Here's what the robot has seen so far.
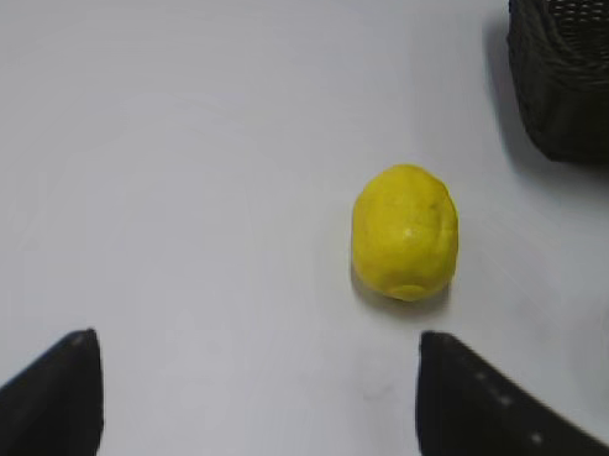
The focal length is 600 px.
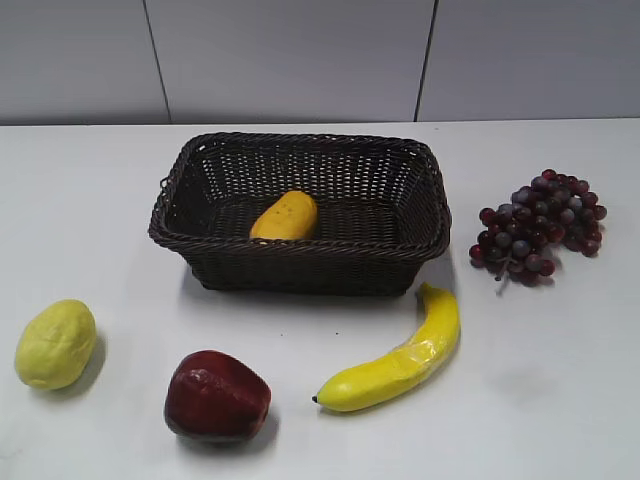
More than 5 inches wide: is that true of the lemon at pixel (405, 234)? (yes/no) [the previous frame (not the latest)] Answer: no
